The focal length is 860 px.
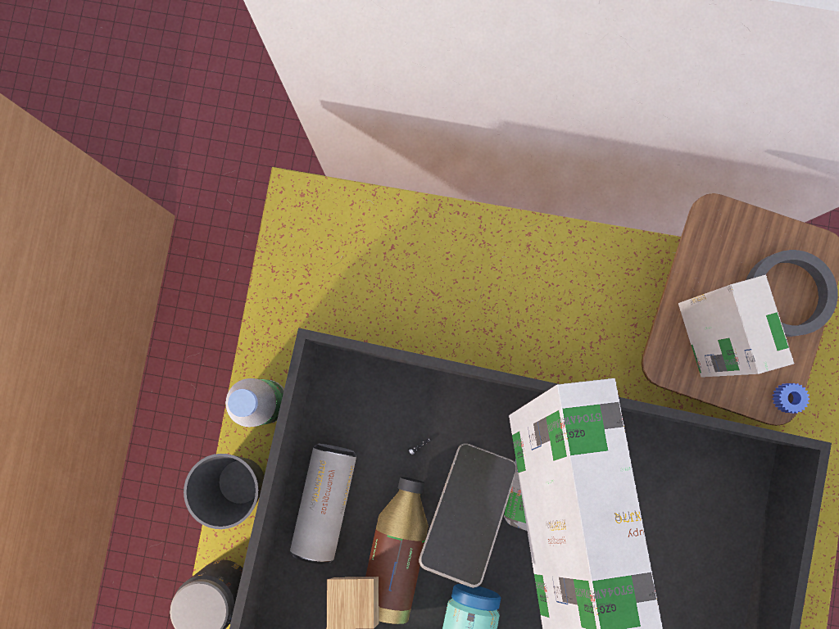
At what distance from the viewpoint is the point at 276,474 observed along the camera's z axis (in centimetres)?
95.7

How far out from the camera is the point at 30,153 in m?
1.10

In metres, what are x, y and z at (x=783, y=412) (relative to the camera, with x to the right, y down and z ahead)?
(0.421, 0.113, 0.990)

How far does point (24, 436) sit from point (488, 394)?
26.52 inches

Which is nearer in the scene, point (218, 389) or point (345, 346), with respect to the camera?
point (345, 346)

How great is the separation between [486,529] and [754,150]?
56.8 cm

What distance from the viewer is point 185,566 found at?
5.410 feet

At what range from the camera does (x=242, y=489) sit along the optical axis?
41.52 inches

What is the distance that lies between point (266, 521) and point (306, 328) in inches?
9.70

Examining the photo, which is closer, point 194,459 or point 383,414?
point 383,414

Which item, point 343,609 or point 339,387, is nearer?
point 343,609

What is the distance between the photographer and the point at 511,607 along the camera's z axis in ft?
3.41

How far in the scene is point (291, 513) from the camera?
1.05 meters

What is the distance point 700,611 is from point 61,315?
97.3 centimetres

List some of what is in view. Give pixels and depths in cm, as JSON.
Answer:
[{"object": "gear", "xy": [797, 397], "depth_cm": 98.0}, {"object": "block", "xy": [352, 603], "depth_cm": 93.5}]

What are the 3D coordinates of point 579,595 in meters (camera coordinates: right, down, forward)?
(0.148, 0.260, 0.792)

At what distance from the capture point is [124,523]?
165.7 cm

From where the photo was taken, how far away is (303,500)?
1014 millimetres
